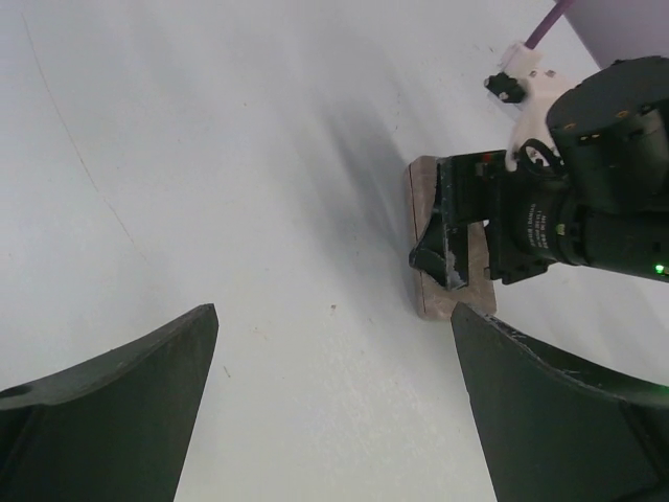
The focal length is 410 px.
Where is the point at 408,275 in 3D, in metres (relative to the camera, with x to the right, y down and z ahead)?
(0.065, 0.018, 0.386)

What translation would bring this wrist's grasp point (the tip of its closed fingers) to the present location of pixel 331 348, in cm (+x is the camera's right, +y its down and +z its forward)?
(-0.5, 6.0, 19.7)

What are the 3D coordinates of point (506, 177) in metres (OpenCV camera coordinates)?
(0.113, -0.054, 0.278)

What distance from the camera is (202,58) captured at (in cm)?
39.3

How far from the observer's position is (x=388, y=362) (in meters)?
0.356

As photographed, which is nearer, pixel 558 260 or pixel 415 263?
pixel 558 260

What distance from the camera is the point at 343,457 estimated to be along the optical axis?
323mm

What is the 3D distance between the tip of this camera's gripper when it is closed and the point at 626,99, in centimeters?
15.5

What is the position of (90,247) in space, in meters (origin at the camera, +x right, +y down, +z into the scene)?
(-0.195, -0.007, 0.318)

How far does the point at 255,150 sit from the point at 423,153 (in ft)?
0.575

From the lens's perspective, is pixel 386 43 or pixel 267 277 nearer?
pixel 267 277

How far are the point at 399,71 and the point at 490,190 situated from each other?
23.9 cm

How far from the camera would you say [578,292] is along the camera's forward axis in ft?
1.433

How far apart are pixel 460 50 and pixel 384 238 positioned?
27.6 centimetres

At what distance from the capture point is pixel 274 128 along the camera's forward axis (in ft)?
1.287

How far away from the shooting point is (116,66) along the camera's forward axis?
1.202 feet

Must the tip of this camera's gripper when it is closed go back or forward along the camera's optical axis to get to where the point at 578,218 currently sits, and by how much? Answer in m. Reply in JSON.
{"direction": "forward", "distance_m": 0.092}

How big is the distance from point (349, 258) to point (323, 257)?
0.025 metres

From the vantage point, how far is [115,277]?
1.038 feet

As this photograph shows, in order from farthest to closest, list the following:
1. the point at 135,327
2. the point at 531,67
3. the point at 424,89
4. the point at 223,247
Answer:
the point at 424,89 > the point at 223,247 > the point at 135,327 > the point at 531,67

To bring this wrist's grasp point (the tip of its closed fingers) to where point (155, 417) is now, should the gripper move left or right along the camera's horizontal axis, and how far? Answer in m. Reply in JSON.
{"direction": "left", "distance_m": 0.043}

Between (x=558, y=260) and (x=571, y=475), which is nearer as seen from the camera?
(x=571, y=475)

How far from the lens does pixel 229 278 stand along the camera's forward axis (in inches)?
13.38

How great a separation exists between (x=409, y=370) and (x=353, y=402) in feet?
0.188

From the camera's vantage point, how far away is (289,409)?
32.3 cm

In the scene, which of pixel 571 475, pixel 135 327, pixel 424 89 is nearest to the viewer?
pixel 571 475

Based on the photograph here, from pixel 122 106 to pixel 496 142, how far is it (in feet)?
1.264
